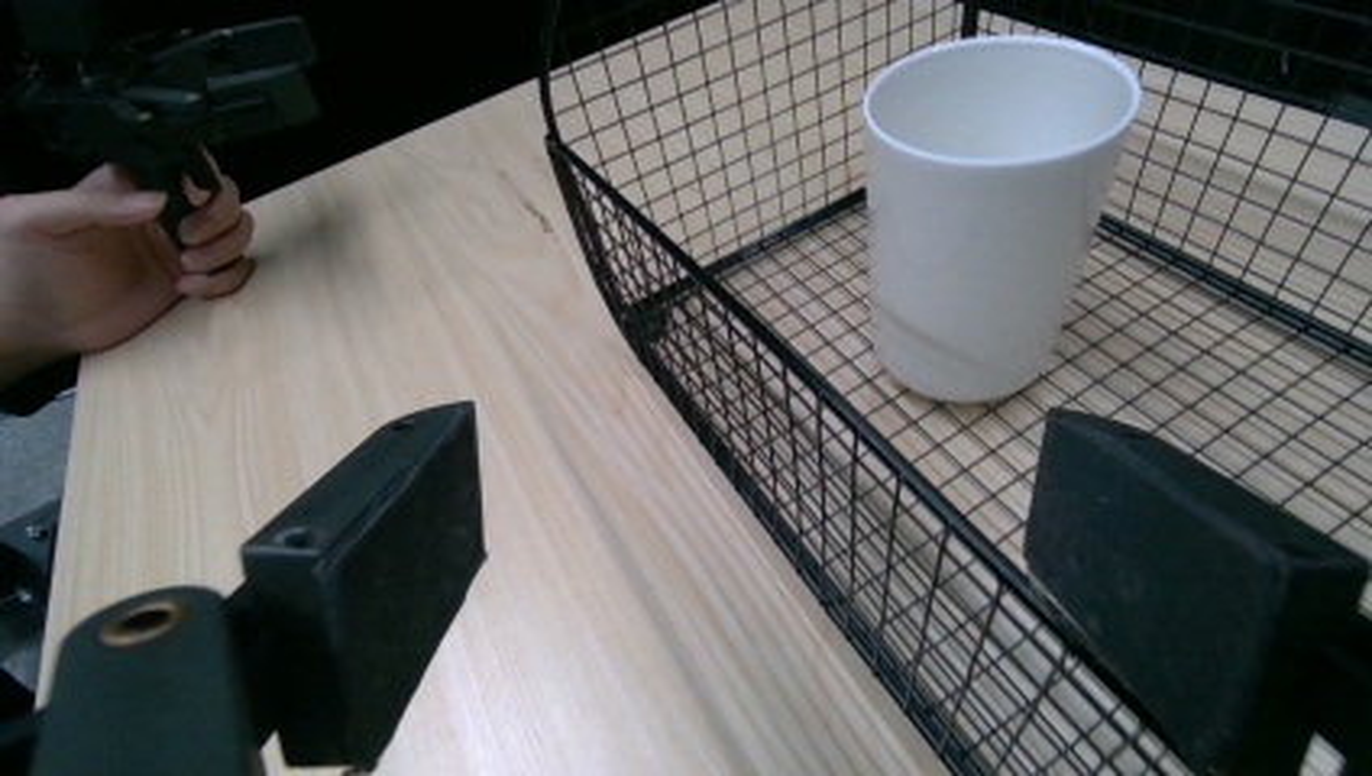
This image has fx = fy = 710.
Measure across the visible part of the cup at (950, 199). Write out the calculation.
Real size ≈ 6.8 cm
Edges: (868, 171), (1088, 248)
Size in pixels = sqrt((1088 - 868)^2 + (248 - 171)^2) = 233 px
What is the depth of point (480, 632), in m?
0.241
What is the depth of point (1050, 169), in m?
0.176
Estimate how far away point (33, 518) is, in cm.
125.8
